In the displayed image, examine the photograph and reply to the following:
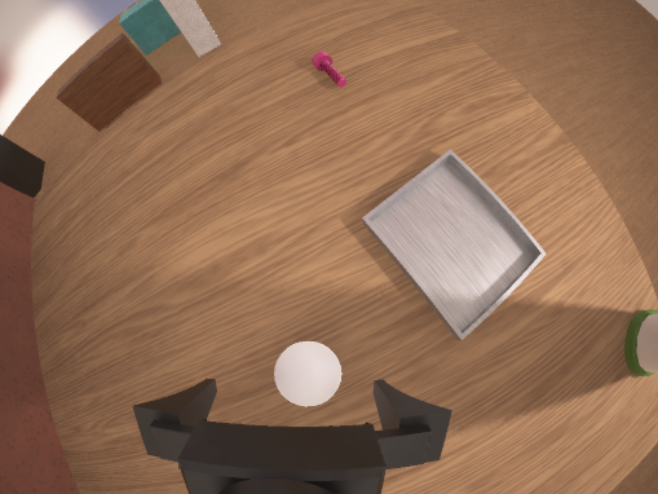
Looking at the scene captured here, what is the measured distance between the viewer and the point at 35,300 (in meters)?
0.42

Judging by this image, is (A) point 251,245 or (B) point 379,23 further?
(B) point 379,23

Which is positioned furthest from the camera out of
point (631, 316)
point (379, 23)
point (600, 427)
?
point (379, 23)

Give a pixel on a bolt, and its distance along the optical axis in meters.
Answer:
(325, 64), 0.405 meters

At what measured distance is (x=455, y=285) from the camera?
1.012 ft

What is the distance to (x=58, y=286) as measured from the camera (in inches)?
16.28

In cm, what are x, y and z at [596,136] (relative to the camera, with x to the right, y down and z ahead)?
(130.3, -53.4, 97.6)

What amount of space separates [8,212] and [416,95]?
90.2 cm

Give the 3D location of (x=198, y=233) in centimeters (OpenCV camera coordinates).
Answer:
(-17.8, -1.9, 38.2)

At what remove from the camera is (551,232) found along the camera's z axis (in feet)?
1.00

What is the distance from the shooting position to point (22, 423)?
264 mm

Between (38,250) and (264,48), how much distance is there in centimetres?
67.1

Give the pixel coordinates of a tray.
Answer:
(455, 242)

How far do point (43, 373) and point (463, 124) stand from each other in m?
0.87

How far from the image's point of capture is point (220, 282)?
1.171 ft

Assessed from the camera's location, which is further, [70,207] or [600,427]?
[70,207]

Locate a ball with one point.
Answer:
(308, 374)

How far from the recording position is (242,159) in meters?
0.40

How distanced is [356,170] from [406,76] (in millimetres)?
189

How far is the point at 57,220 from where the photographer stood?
0.47 meters
